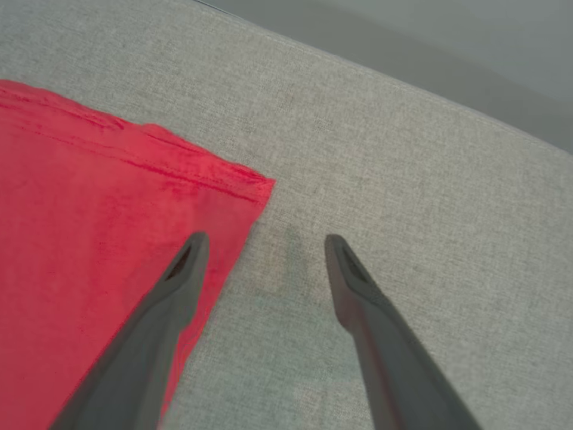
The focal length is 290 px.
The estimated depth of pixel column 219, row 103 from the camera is 0.17m.
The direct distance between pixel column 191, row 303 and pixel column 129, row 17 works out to 0.19m.
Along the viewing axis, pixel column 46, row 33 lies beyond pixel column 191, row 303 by 0.07m.
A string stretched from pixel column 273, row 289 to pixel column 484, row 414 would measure 0.15m.
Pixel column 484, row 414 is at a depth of 0.19m.
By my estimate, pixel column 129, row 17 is 0.17m from the camera.
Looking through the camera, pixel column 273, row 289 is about 0.17m away.
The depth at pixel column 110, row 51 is 0.16m.
